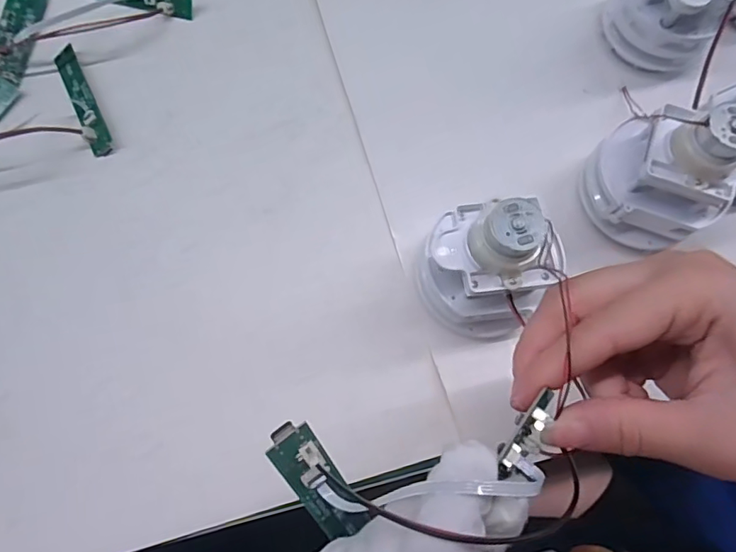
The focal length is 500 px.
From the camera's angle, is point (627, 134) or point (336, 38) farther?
point (336, 38)

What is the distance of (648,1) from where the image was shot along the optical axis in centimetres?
30.5

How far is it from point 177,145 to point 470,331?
8.30 inches

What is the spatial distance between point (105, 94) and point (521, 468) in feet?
1.04

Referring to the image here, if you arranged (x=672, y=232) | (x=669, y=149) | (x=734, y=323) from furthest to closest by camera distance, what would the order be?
(x=672, y=232) → (x=669, y=149) → (x=734, y=323)

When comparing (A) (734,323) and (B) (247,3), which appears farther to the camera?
(B) (247,3)

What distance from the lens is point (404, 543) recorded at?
0.15m

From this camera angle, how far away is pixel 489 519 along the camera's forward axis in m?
0.16

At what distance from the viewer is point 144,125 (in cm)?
31.0

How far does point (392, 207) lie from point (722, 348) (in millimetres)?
183

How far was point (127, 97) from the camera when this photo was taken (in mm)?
312

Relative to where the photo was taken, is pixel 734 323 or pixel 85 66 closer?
pixel 734 323

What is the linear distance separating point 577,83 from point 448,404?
22.7 centimetres

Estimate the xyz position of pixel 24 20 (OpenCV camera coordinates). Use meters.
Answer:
(-0.234, -0.174, 0.327)

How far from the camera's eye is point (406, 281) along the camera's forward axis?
292 millimetres

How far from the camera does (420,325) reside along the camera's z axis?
28.5cm

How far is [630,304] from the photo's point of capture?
0.17 m

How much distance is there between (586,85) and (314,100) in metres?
0.18

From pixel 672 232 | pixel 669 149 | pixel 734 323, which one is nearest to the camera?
pixel 734 323

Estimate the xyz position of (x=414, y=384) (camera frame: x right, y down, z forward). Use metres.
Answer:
(0.025, 0.059, 0.277)

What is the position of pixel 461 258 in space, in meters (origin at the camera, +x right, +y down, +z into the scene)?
(0.043, -0.008, 0.235)

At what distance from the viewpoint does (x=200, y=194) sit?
0.30 meters

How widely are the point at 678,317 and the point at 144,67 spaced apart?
1.079ft
